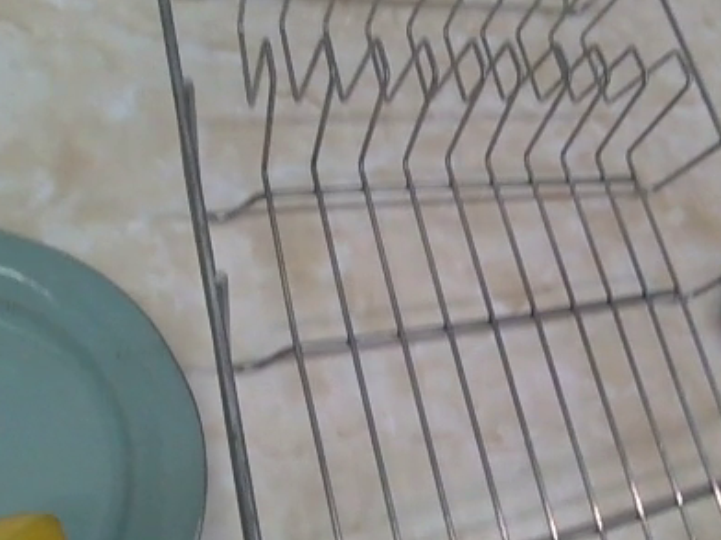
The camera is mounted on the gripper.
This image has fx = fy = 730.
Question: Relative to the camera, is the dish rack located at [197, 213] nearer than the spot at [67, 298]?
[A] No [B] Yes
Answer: B

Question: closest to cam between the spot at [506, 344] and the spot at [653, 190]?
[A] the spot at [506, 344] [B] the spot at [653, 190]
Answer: A

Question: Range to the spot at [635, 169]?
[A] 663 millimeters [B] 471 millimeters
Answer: B

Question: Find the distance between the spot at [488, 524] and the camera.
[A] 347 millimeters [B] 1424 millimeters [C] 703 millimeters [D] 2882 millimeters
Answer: A

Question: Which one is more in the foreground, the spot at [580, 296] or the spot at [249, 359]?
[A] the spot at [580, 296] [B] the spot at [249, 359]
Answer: B

